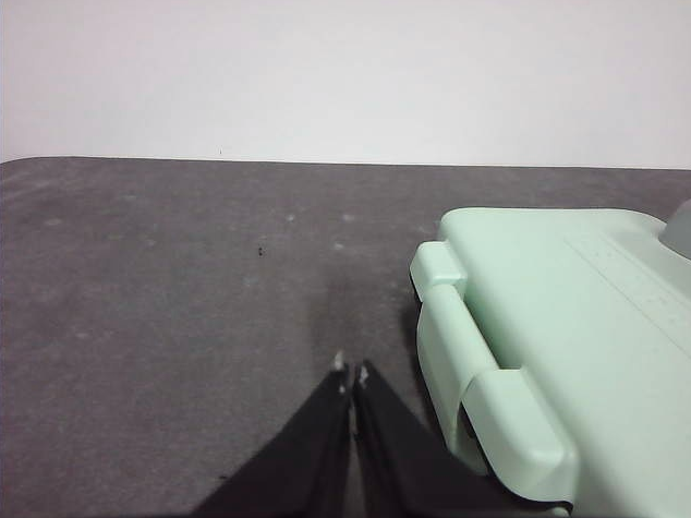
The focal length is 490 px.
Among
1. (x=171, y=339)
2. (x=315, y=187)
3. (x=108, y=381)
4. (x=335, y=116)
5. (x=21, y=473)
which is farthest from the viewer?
(x=335, y=116)

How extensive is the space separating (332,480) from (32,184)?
62.5 cm

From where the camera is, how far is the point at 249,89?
2.163 ft

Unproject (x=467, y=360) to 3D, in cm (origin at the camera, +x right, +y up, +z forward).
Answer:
(5.7, -4.8, 23.3)

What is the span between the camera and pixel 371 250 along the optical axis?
481mm

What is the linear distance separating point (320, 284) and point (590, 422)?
0.881 ft

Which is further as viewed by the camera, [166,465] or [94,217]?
[94,217]

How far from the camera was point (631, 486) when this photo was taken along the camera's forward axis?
15.8 centimetres

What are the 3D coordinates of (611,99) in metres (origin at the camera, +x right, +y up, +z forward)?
(0.389, 0.233, 0.721)

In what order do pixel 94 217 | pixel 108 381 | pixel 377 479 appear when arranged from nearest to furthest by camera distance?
pixel 377 479
pixel 108 381
pixel 94 217

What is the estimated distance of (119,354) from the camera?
12.97 inches

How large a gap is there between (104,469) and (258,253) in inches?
9.51

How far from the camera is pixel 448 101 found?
697 mm

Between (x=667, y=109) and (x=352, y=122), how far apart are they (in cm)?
47.6

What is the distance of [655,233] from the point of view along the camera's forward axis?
0.327 m

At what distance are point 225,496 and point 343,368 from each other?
48mm

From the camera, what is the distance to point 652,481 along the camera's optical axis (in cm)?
15.8

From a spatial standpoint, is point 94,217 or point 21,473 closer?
point 21,473

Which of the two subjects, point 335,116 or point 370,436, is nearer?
point 370,436

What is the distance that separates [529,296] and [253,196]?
1.319ft

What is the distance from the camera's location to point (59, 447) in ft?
0.865

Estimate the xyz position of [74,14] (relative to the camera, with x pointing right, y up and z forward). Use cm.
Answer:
(-32.2, 29.1, 59.5)

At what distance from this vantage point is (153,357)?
32.9 cm
